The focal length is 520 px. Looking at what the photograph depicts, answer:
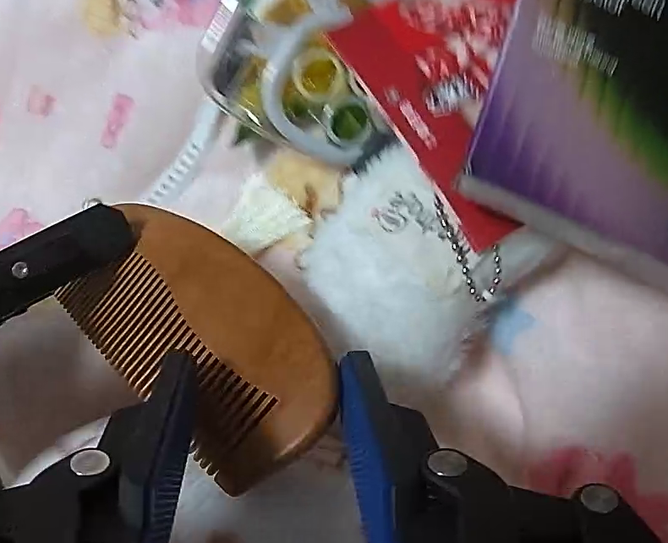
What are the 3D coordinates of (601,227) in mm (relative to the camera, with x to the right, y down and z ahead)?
(59, -8, 103)

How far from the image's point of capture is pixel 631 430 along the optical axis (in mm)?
119

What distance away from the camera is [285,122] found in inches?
7.08

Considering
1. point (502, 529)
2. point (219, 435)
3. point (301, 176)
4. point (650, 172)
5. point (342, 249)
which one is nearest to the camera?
point (502, 529)

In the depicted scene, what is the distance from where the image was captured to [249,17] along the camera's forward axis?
170mm

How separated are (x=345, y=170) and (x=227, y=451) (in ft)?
0.370

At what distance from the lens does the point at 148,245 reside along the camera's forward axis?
0.152 metres

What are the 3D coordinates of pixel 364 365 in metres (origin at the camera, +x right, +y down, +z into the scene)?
(0.007, 0.021, 0.117)

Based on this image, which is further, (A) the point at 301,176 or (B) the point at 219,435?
(A) the point at 301,176

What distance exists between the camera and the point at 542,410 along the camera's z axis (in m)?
0.133

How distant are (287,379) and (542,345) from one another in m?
0.071

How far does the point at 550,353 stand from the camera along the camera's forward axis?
0.447 feet

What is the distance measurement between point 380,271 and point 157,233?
6.9 centimetres

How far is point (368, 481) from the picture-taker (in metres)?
0.089

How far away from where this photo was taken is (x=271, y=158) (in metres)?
0.211

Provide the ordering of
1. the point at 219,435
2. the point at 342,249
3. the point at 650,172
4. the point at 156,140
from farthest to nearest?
the point at 156,140
the point at 342,249
the point at 219,435
the point at 650,172

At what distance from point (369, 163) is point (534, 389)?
0.276ft

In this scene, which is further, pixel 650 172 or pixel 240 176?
pixel 240 176

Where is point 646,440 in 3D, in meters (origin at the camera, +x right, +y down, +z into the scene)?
(0.084, 0.046, 0.116)

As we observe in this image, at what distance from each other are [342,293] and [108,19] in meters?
0.237

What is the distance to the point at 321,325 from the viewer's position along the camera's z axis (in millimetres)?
148

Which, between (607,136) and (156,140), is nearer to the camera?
(607,136)

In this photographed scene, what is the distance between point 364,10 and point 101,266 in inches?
4.72
